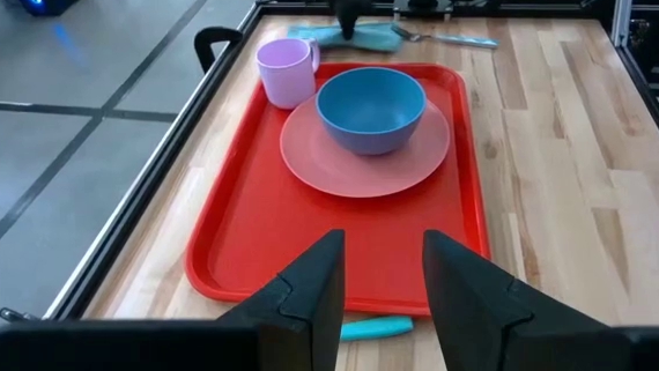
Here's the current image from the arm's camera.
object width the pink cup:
0.08 m
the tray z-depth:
0.49 m
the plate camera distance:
0.52 m
